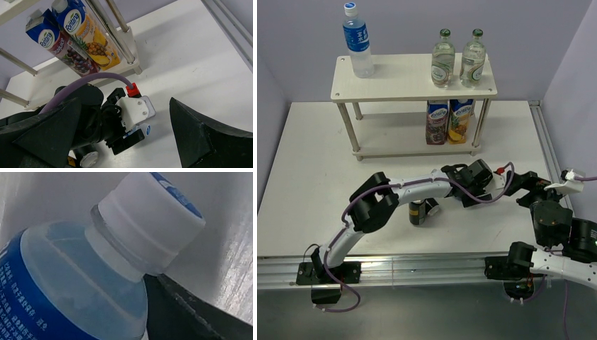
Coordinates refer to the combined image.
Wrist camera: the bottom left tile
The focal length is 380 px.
Q1. Is the white cap at (149, 215)'s width bigger than 4 cm? Yes or no?
A1. no

